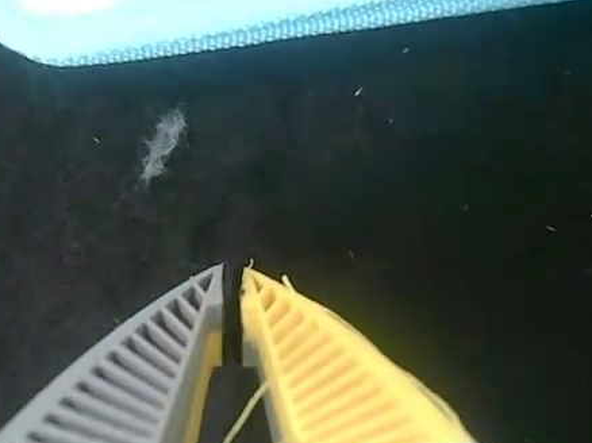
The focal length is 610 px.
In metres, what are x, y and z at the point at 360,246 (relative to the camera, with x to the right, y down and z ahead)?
(0.014, 0.006, 0.138)

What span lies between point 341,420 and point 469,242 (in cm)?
6.1

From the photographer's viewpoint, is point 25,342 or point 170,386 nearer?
point 170,386

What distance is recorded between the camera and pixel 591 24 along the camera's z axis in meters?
0.137

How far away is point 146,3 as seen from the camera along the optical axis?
0.130 m

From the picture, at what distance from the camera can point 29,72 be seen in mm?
144

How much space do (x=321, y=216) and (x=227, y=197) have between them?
0.022 m

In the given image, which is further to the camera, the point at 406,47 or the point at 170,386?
the point at 406,47

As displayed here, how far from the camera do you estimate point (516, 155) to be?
0.137 meters

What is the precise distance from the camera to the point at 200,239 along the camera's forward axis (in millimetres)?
141

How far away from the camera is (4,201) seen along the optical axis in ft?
0.464

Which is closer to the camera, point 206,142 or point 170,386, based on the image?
point 170,386

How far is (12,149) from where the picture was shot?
0.465ft

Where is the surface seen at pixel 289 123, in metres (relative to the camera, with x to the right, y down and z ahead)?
(-0.001, -0.023, 0.140)

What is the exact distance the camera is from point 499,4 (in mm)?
133

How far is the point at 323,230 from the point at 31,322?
6.9 centimetres

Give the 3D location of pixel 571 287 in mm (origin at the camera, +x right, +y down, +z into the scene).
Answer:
(60, 14, 135)

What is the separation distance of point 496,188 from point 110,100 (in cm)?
9.0

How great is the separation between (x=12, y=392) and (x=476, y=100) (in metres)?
0.123

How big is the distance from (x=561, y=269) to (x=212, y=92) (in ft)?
0.287

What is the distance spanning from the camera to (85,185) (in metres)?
0.141
